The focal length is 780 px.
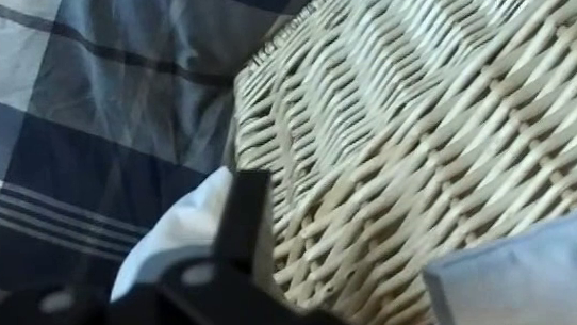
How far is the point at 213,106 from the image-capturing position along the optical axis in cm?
60.7

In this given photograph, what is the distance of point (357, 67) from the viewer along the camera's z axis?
48.4cm

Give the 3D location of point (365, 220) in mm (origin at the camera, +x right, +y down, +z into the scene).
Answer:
(40, 29, 399)

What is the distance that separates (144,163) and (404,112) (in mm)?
266

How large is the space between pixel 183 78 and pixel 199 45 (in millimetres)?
31

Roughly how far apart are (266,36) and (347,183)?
19.3 cm

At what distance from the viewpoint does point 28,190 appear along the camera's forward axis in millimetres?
613

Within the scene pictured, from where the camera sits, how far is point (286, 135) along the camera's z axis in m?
0.51

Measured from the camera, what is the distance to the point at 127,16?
545mm

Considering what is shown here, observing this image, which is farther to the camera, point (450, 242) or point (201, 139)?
point (201, 139)

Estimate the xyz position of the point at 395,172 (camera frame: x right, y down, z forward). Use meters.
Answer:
(0.055, 0.005, 0.402)

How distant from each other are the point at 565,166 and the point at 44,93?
38.7 centimetres

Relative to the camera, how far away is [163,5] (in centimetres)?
54.4

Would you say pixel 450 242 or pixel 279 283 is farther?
pixel 279 283

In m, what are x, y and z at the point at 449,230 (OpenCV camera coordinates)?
(0.073, 0.031, 0.354)

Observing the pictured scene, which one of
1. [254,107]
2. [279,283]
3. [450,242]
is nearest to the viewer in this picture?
[450,242]

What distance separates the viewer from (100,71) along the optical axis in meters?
0.57

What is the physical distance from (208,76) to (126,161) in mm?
94

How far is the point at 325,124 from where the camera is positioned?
481 millimetres

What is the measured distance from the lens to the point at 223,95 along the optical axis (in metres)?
0.60

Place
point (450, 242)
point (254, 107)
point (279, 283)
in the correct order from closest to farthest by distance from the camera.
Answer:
point (450, 242) < point (279, 283) < point (254, 107)

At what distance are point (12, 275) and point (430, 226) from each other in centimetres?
41.5
